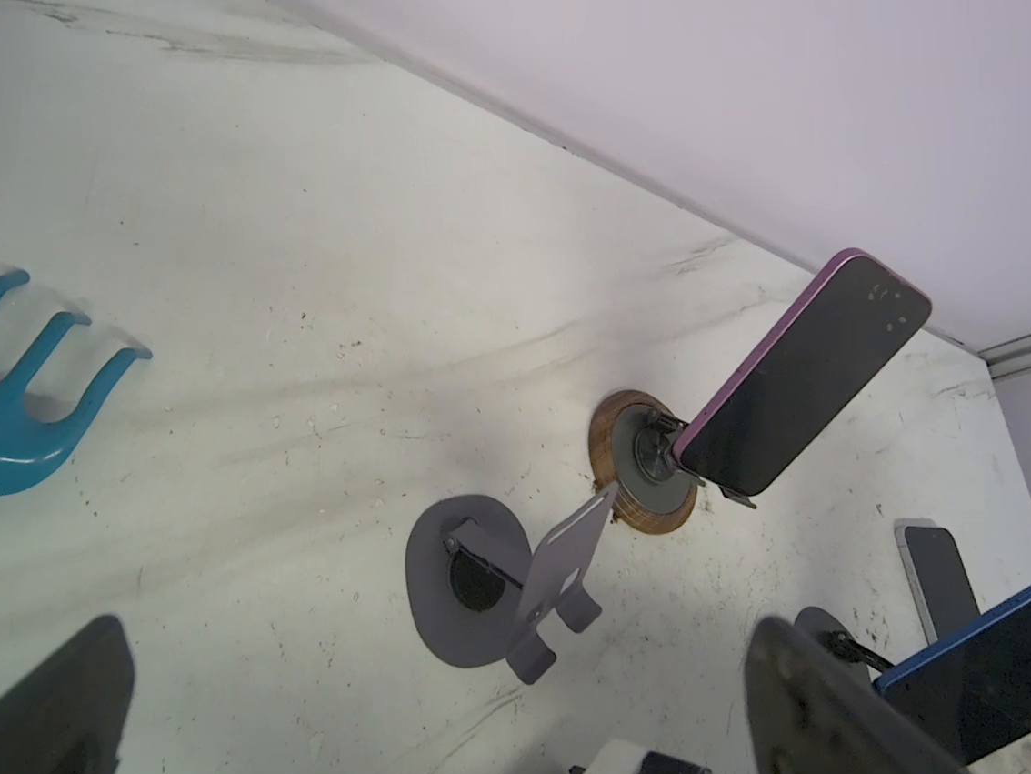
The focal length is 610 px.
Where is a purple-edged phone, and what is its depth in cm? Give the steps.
Pixel: (856, 315)
Edges: (713, 481), (893, 273)
Size in the image = √((893 − 713)² + (481 − 273)²) = 275 px
Actual size ≈ 14.5 cm
Distance = focal length × actual size ÷ size in the image = 610 × 14.5 ÷ 275 = 32.2 cm
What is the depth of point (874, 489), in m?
0.55
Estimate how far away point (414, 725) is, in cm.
30.2
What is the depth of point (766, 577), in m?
0.45
